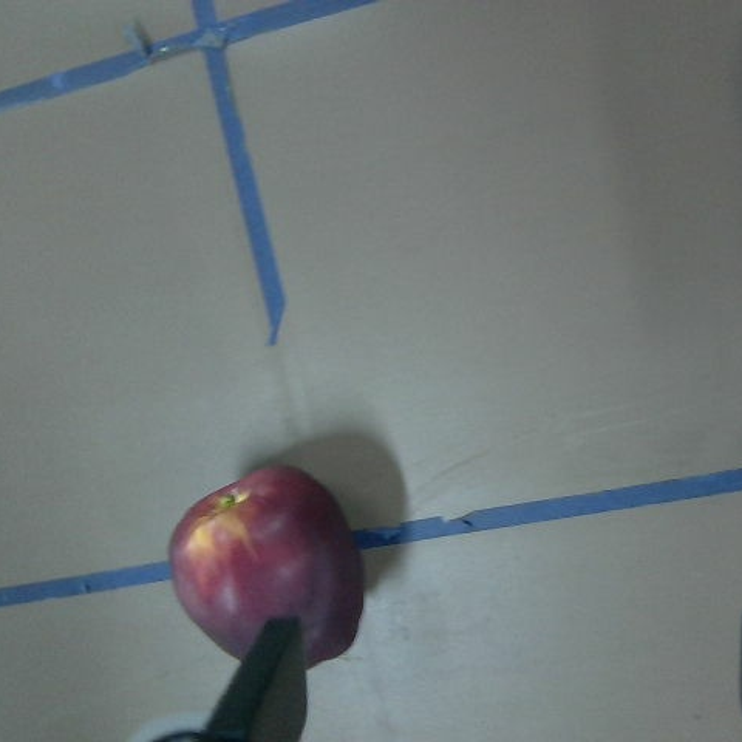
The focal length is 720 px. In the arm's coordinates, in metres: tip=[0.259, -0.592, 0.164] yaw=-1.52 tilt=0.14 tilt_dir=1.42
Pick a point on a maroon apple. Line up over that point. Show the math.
Maroon apple: at (269, 565)
Where the gripper would land: (545, 468)
Gap right in the image ≈ -0.108 m
Gap up in the image ≈ -0.029 m
Image right, in the arm's axes = (cos(yaw), sin(yaw)) = (cos(-1.52), sin(-1.52)) = (0.051, -0.999)
Image up, in the arm's axes = (-sin(yaw), cos(yaw)) = (0.999, 0.051)
Move = gap right × image right + gap up × image up = -0.108 × (0.051, -0.999) + (-0.029) × (0.999, 0.051) = (-0.034, 0.106) m
New position = tip + move = (0.259, -0.592) + (-0.034, 0.106) = (0.225, -0.486) m
Length of the move = √((-0.034)² + 0.106²) = 0.111 m
Lined up before moving (within 0.02 m)? 0.111 ≥ 0.02, so no
